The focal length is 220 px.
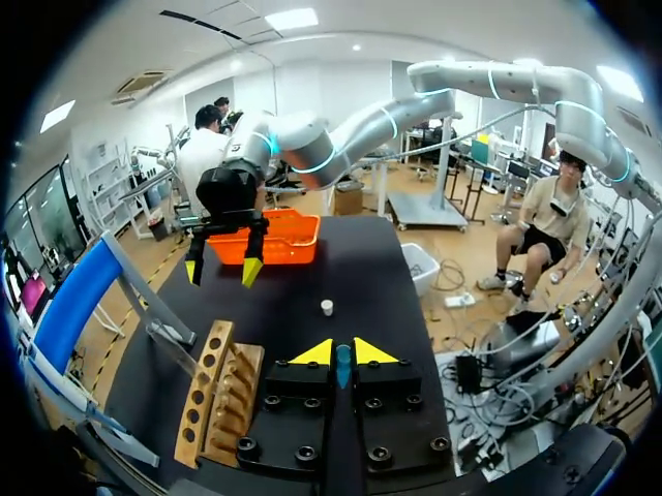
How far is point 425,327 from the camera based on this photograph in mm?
392

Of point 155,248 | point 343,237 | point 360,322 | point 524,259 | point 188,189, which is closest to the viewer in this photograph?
point 360,322

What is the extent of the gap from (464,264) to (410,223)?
666 mm

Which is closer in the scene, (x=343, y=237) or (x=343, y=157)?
(x=343, y=157)

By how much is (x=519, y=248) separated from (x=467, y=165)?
11.784ft

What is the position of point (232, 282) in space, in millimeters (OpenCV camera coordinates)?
(-273, 60, 498)

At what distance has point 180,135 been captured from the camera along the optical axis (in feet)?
7.390

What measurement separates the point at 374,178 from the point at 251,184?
9.634ft

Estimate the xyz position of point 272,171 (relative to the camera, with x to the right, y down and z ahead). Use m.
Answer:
(-0.748, -0.949, 2.159)

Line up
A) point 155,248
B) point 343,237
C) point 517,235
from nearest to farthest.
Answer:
point 343,237 → point 517,235 → point 155,248

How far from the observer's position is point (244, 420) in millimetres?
241

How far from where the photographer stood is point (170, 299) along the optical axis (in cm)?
44.5

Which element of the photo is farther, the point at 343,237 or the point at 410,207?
the point at 410,207

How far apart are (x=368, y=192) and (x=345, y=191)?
0.748 m

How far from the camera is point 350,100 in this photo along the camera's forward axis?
4001 mm

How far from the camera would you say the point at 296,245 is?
1.650 feet

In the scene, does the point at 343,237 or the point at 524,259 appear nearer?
the point at 343,237

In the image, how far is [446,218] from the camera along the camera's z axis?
213.2 centimetres

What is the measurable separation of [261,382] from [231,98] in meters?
5.927

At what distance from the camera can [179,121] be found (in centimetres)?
373.2

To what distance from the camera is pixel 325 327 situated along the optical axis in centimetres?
40.3

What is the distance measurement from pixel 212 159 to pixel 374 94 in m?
4.398

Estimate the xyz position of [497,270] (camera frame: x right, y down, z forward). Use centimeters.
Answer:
(120.0, 8.9, 139.5)
